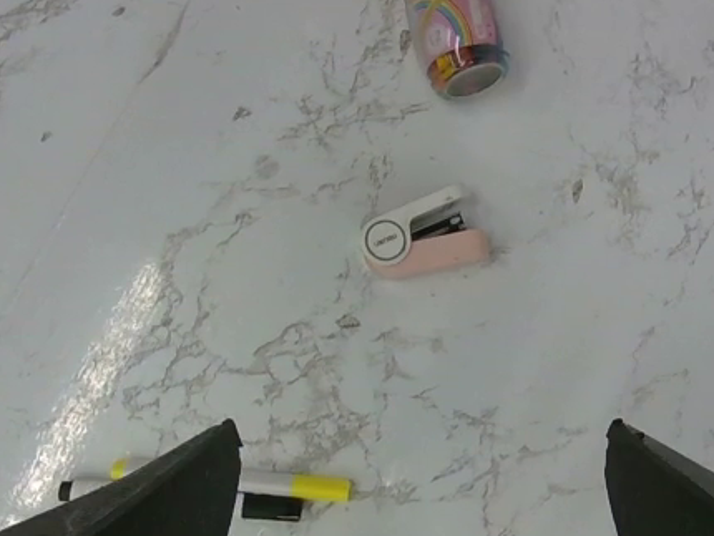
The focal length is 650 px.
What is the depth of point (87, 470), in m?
0.338
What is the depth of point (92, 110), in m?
0.344
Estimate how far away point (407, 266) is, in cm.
33.6
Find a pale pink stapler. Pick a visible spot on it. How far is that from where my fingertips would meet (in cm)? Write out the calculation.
Where the fingertips would meet: at (420, 440), depth ≈ 14.9 cm
Pale pink stapler: at (419, 239), depth ≈ 34.0 cm
Ahead = object depth - fingertip depth = 34.0 - 14.9 = 19.1 cm
Right of the fingertips ≈ -0.3 cm
Down from the fingertips ≈ -7.8 cm
Total distance = √(ahead² + right² + down²) = √(19.1² + (-0.3)² + (-7.8)²) = 20.6 cm
